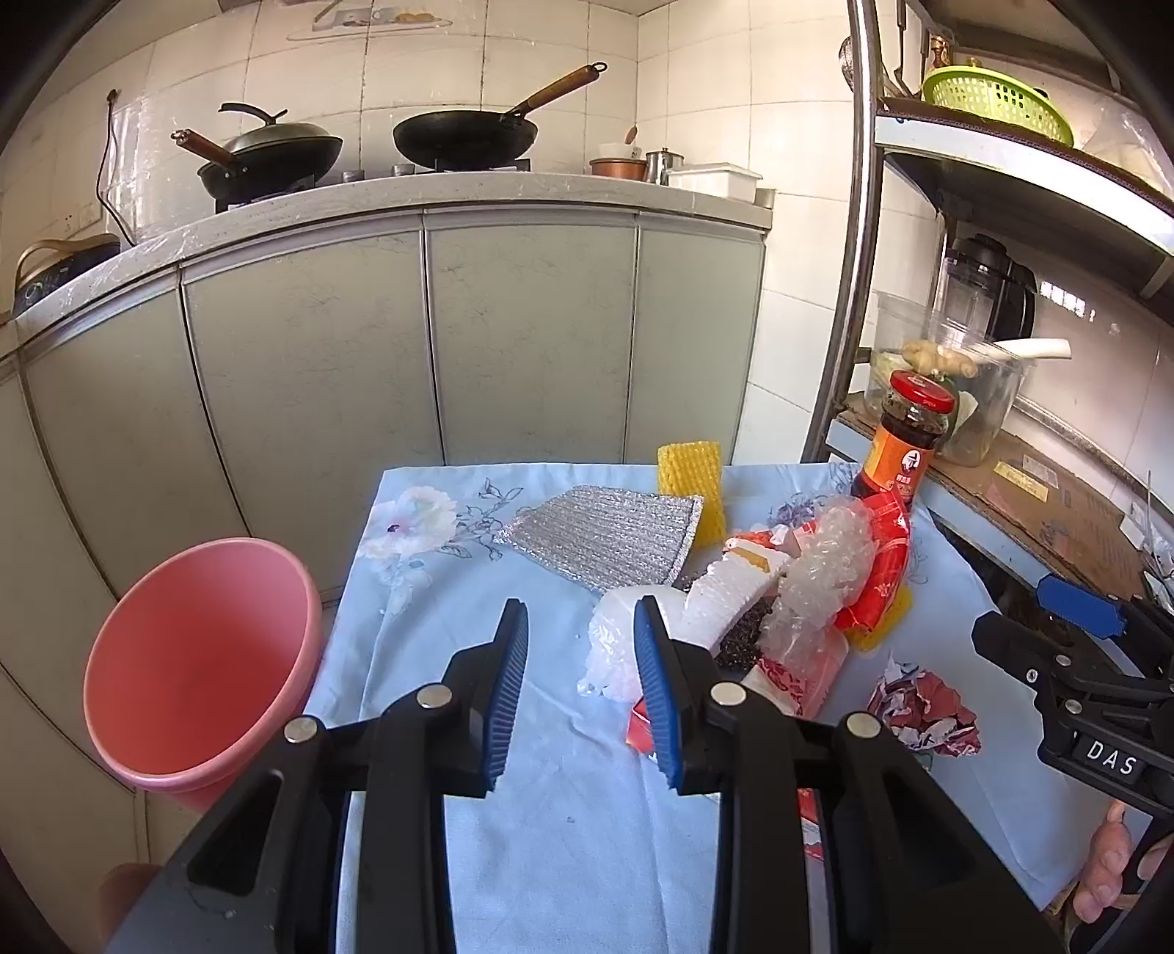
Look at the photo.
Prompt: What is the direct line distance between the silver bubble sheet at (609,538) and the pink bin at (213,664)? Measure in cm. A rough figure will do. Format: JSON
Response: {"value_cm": 39}

